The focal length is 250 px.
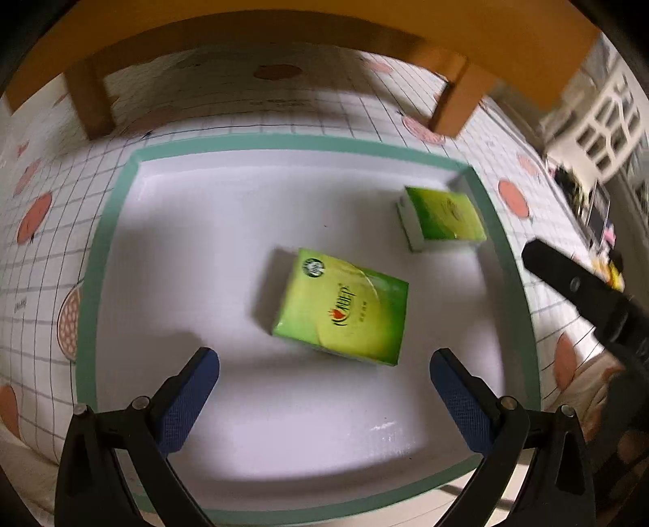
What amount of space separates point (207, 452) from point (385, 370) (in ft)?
0.354

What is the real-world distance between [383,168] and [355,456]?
7.76 inches

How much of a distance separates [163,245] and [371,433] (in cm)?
16.3

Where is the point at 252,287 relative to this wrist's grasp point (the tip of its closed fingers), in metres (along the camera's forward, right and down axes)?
(0.001, -0.038, -0.028)

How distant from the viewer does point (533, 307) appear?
0.163 meters

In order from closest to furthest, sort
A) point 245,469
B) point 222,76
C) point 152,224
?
point 245,469 < point 152,224 < point 222,76

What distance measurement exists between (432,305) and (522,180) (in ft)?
0.935

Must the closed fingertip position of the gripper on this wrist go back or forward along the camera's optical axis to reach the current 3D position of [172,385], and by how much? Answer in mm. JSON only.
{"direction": "back", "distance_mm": 60}

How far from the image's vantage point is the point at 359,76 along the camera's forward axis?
10.48 inches

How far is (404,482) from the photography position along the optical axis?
0.103 m

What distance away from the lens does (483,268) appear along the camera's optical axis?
16.6 centimetres

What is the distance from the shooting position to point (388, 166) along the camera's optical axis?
17.8 cm

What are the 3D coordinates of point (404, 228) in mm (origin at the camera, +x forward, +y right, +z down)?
(165, 57, -33)

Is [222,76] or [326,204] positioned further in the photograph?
[222,76]

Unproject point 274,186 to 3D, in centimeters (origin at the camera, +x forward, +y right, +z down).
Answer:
(16.0, -3.3, -6.1)

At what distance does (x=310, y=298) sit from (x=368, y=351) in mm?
36

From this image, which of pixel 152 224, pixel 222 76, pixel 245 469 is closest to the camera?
pixel 245 469

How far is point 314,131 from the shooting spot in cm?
19.5

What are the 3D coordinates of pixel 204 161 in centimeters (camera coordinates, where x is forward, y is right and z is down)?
(15.3, -8.6, -8.3)

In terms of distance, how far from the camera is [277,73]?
0.772ft

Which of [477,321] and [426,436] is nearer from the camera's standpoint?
[426,436]

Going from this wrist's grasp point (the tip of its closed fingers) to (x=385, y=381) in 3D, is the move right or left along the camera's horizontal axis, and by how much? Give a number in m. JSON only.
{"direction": "right", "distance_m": 0.034}

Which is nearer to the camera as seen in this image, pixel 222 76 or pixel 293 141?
pixel 293 141

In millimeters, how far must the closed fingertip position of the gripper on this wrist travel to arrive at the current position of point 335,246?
57

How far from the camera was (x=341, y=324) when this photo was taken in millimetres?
111

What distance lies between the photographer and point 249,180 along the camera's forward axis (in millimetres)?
158

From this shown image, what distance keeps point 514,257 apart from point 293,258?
0.547ft
